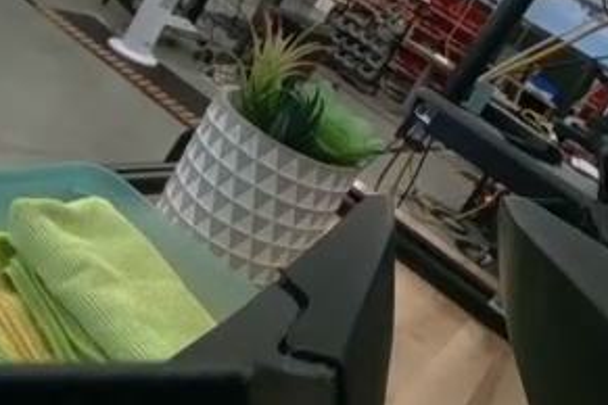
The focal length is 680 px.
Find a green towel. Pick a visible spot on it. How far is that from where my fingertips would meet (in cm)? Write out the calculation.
Where the fingertips would meet: at (448, 225), depth ≈ 11.0 cm
Green towel: at (118, 312), depth ≈ 32.1 cm
Forward = object depth - fingertip depth = 32.1 - 11.0 = 21.1 cm
Right of the fingertips ≈ -13.8 cm
Down from the fingertips ≈ 7.9 cm
Distance = √(forward² + right² + down²) = √(21.1² + (-13.8)² + 7.9²) = 26.4 cm
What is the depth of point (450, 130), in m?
0.674
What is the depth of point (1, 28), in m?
2.752
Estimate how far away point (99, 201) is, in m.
0.369
